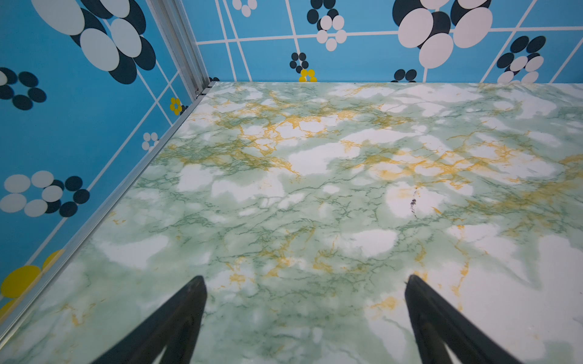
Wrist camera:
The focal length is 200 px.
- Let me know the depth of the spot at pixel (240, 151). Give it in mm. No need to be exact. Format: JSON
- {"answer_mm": 274}
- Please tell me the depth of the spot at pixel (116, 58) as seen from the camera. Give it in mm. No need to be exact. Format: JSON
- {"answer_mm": 292}
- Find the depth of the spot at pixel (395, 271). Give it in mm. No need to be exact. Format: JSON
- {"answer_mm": 169}
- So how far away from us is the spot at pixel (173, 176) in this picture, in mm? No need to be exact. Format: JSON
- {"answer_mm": 250}
